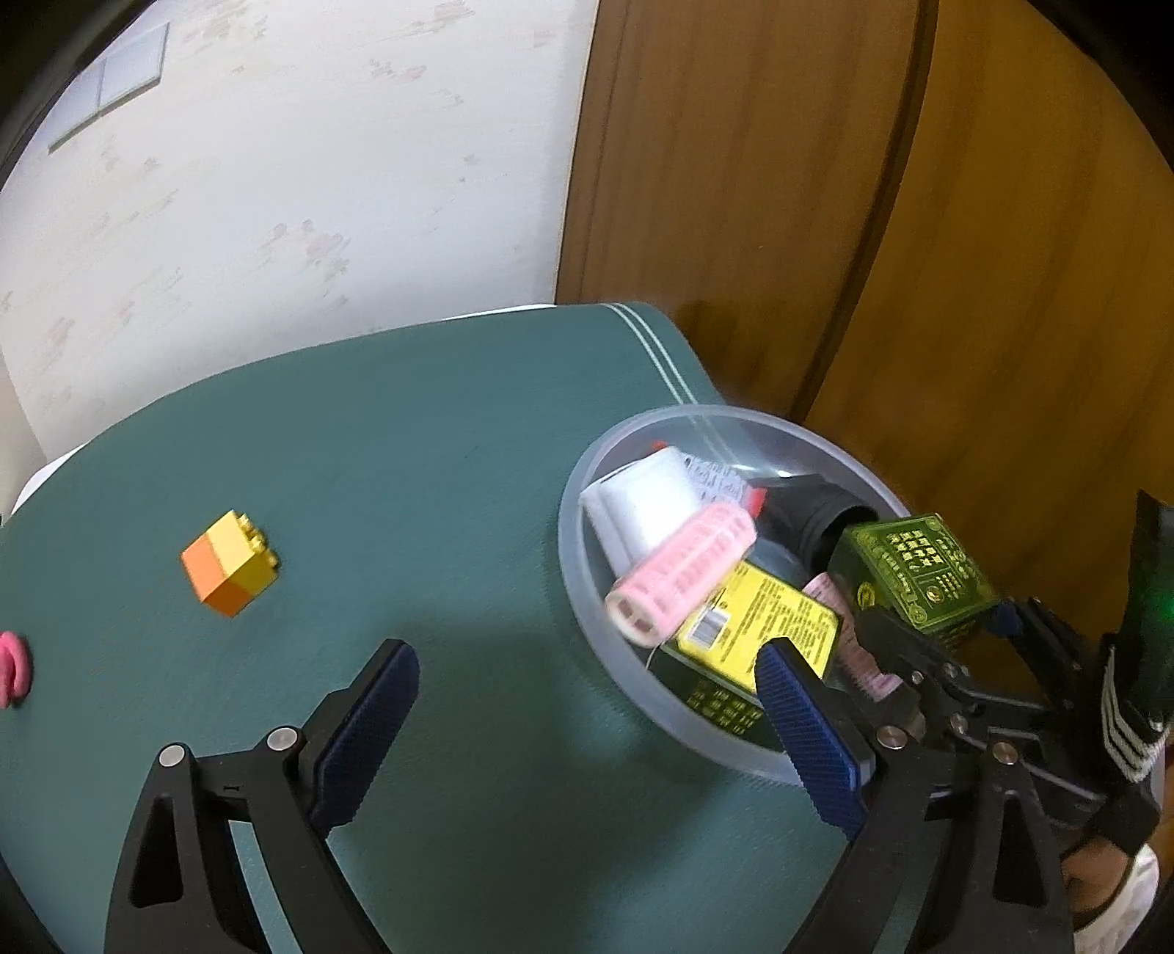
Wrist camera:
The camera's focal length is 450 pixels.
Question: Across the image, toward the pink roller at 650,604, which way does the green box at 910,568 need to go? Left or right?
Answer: Left.

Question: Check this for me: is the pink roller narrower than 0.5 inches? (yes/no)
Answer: No.

